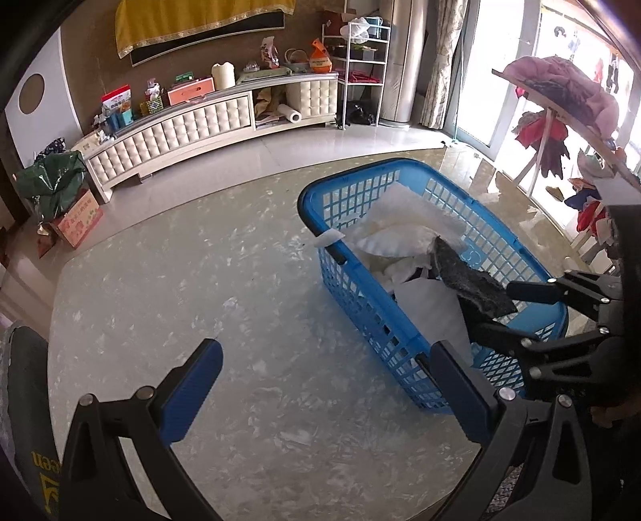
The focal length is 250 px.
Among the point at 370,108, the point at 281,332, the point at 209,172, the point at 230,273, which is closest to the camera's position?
the point at 281,332

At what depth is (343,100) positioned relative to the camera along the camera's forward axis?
52.79 inches

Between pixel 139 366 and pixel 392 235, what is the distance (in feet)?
1.081

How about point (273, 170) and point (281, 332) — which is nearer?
point (281, 332)

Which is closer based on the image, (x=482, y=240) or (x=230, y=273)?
(x=482, y=240)

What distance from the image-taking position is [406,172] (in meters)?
0.276

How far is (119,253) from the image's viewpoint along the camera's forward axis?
1.050 ft

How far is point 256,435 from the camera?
196 mm

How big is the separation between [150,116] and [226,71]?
0.462m

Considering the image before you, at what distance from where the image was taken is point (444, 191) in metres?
0.258

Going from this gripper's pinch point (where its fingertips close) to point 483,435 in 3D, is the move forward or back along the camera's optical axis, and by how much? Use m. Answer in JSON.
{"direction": "back", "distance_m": 0.079}

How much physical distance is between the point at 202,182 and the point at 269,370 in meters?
1.166

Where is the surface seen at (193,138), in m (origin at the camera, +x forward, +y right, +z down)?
(1.124, -0.739, -0.740)

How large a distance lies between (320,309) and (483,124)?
1942mm

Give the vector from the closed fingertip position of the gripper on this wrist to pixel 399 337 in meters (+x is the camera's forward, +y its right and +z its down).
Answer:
(0.030, 0.053, 0.013)

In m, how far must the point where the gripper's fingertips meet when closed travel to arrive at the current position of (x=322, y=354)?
0.135

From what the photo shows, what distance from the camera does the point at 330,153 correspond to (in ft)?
4.246

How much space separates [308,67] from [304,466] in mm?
1708

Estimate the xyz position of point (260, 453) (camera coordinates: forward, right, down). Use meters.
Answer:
(0.185, -0.061, 0.182)

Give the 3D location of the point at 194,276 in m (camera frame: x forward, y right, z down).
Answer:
(0.302, -0.174, 0.011)

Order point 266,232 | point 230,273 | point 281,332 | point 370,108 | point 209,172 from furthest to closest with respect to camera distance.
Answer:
point 370,108 > point 209,172 > point 266,232 > point 230,273 > point 281,332

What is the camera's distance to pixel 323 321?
0.902 feet

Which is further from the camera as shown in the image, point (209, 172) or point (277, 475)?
point (209, 172)

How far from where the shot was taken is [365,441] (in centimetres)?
19.8

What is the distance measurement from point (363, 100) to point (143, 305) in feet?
6.290

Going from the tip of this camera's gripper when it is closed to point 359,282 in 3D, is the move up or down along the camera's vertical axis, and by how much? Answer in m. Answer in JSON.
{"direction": "up", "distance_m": 0.024}

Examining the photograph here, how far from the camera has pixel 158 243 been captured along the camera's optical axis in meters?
0.334
